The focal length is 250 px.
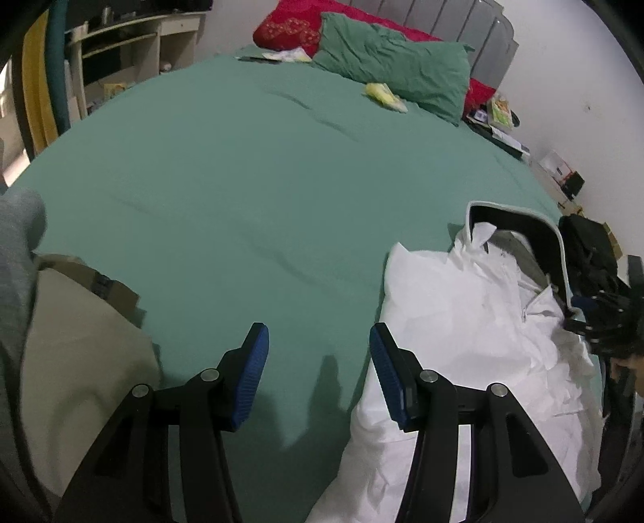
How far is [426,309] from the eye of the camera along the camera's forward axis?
0.655 feet

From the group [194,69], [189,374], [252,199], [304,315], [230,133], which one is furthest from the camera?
[194,69]

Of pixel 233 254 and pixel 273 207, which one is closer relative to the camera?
pixel 233 254

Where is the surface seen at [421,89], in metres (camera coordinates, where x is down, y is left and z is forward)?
(-0.618, -0.361, 0.664)

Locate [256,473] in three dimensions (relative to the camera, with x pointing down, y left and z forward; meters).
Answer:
(0.128, 0.038, 0.108)

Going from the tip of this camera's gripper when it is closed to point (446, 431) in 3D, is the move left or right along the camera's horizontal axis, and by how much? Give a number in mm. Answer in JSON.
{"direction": "right", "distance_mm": 35}

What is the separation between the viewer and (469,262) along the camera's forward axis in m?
0.252

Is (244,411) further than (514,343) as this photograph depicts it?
No

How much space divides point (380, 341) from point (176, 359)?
131mm

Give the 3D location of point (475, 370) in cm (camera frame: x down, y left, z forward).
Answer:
(9.5, -14.0, 17.4)

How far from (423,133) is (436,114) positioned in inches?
13.14

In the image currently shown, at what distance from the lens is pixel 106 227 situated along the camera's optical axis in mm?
173

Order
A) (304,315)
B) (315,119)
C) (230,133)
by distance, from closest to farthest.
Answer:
(304,315)
(230,133)
(315,119)

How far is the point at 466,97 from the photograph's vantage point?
29.25 inches

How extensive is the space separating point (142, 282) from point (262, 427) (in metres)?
0.139

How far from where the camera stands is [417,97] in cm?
69.2

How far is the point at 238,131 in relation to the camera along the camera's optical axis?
0.316 metres

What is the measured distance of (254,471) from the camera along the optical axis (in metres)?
0.108

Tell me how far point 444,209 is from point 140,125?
49.9cm

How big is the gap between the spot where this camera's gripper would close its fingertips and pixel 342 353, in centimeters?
5.4

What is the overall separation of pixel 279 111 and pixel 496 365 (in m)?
0.497

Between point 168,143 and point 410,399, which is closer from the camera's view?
point 410,399

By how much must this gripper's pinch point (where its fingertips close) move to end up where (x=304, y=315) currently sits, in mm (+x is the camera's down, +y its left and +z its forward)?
(4, 11, 52)

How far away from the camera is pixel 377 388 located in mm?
151

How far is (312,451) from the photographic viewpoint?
0.410 ft

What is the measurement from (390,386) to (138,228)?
9.20 inches

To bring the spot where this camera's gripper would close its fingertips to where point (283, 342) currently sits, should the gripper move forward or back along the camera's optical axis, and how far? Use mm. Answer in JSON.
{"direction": "forward", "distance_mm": 36}
